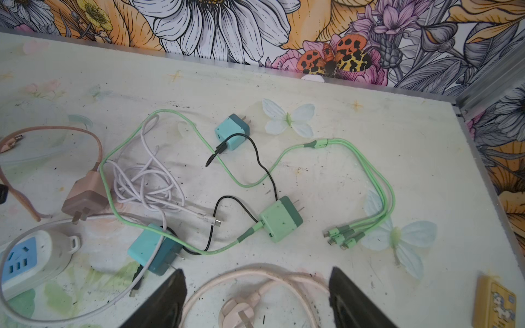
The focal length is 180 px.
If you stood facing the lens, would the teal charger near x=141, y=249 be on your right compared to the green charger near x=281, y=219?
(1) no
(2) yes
(2)
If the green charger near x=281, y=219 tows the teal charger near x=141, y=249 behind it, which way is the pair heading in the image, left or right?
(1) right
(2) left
(1)
